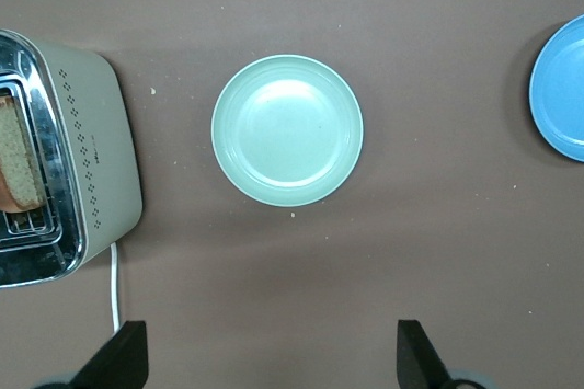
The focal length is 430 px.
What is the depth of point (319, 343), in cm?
62.6
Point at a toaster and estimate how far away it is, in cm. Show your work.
Location: (64, 88)
Opposite edges: (44, 42), (44, 281)
Apparent span = 281 - 42 = 239 px
Physical span: about 23.8 cm
Distance from the camera = focal length * physical span / apparent span = 430 * 23.8 / 239 = 42.8 cm
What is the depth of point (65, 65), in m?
0.433
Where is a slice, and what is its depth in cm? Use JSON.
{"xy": [1, 148], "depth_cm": 36.5}
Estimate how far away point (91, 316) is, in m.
0.617
